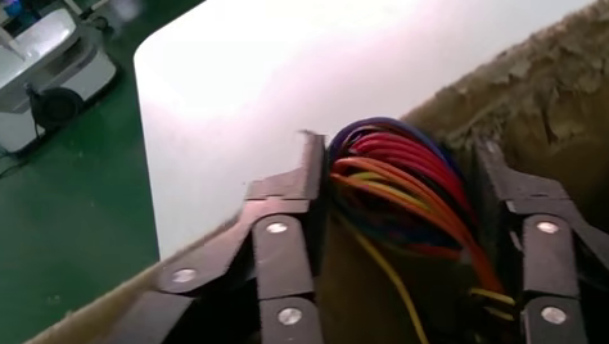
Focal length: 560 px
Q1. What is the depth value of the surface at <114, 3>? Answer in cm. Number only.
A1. 323.1

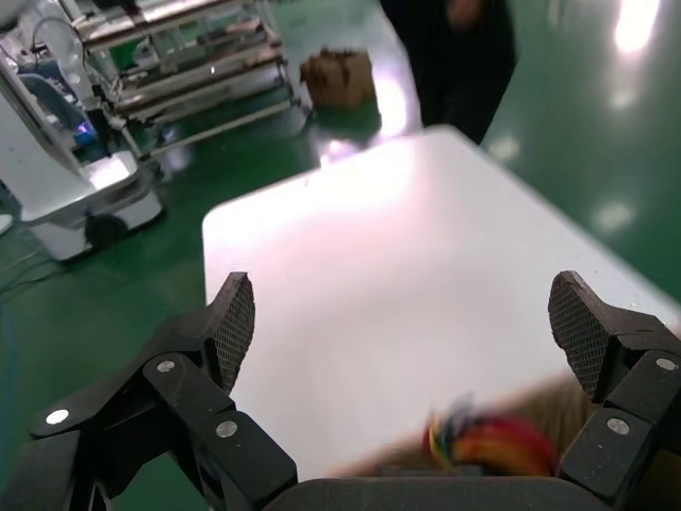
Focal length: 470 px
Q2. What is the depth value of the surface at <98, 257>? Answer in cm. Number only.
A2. 248.6

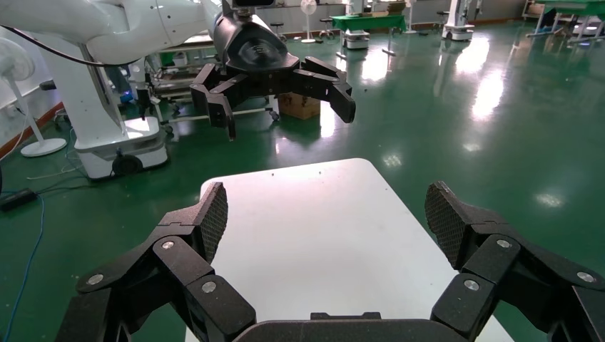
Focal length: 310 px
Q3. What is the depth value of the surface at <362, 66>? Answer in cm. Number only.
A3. 479.6

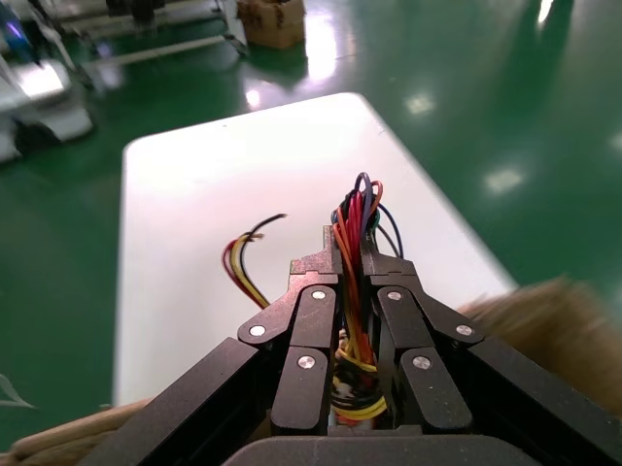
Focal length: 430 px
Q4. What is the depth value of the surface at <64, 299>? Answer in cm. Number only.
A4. 167.8

